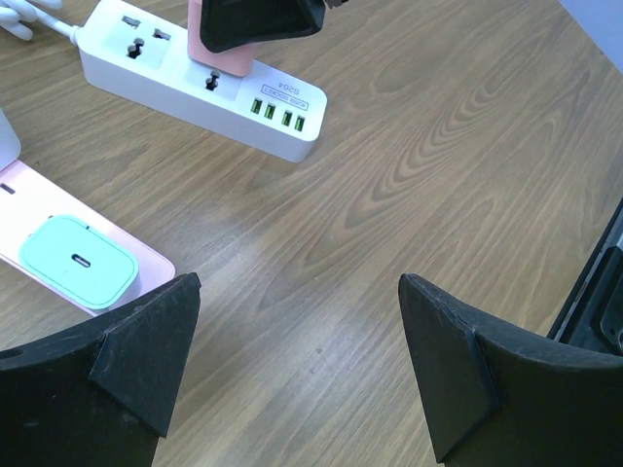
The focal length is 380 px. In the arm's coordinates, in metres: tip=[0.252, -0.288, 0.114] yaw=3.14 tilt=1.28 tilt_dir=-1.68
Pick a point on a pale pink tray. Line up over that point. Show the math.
Pale pink tray: pixel (37, 199)
Going straight down, the gripper lands at: (251, 321)
Gap right in the picture ~ -0.120 m
Gap up in the picture ~ 0.050 m
Picture right, in the arm's axes = (cos(yaw), sin(yaw)) = (cos(3.14), sin(3.14)) = (-1.000, 0.002)
Picture up, in the arm's axes = (-sin(yaw), cos(yaw)) = (-0.002, -1.000)
Move = gap right * picture right + gap up * picture up = -0.120 * (-1.000, 0.002) + 0.050 * (-0.002, -1.000) = (0.120, -0.050) m
Goal = tip + move = (0.252, -0.288) + (0.120, -0.050) = (0.372, -0.338) m
Length of the move = sqrt(0.120**2 + (-0.050)**2) = 0.130 m
Lined up to begin with (within 0.02 m)? 0.130 >= 0.02, so no
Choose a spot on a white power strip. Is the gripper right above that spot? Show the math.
White power strip: pixel (132, 51)
Going straight down, the gripper lands at: (251, 321)
Gap right in the picture ~ -0.091 m
Gap up in the picture ~ 0.156 m
Picture right, in the arm's axes = (cos(yaw), sin(yaw)) = (cos(3.14), sin(3.14)) = (-1.000, 0.002)
Picture up, in the arm's axes = (-sin(yaw), cos(yaw)) = (-0.002, -1.000)
Move = gap right * picture right + gap up * picture up = -0.091 * (-1.000, 0.002) + 0.156 * (-0.002, -1.000) = (0.091, -0.156) m
Goal = tip + move = (0.252, -0.288) + (0.091, -0.156) = (0.343, -0.444) m
Length of the move = sqrt(0.091**2 + (-0.156)**2) = 0.181 m
Lined up (within 0.02 m)? 0.181 >= 0.02, so no
